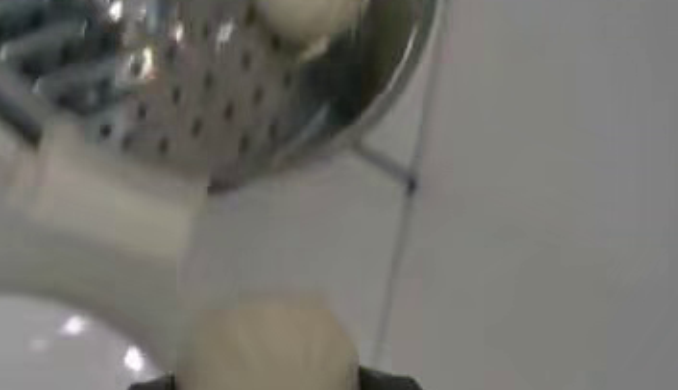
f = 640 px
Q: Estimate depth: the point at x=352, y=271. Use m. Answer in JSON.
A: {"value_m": 0.608}
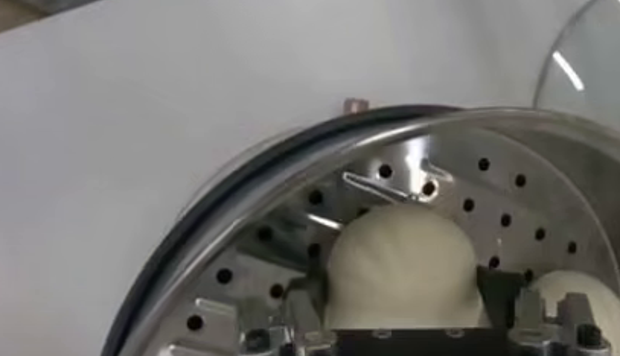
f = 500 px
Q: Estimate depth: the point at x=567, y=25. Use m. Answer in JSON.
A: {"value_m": 0.416}
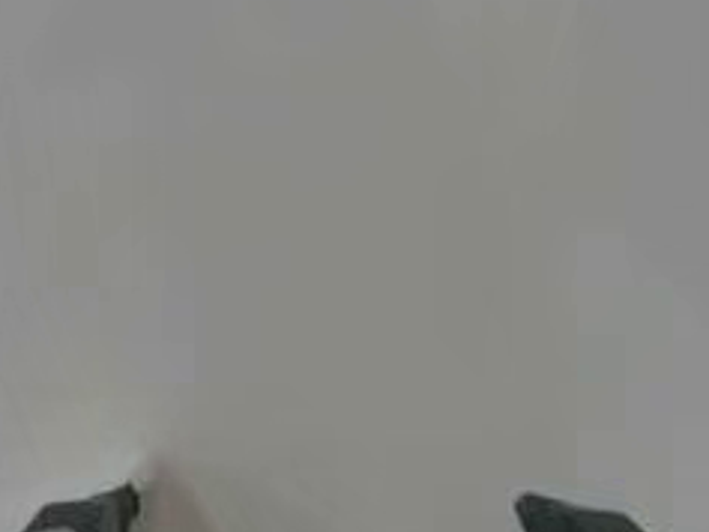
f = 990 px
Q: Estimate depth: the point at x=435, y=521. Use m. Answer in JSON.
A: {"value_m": 0.728}
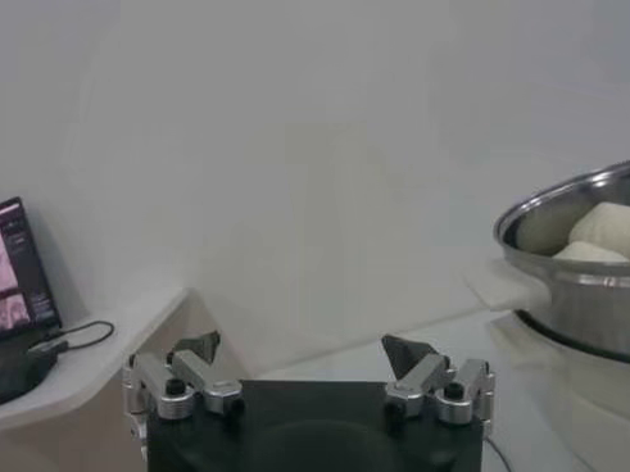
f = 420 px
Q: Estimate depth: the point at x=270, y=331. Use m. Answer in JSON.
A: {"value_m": 0.770}
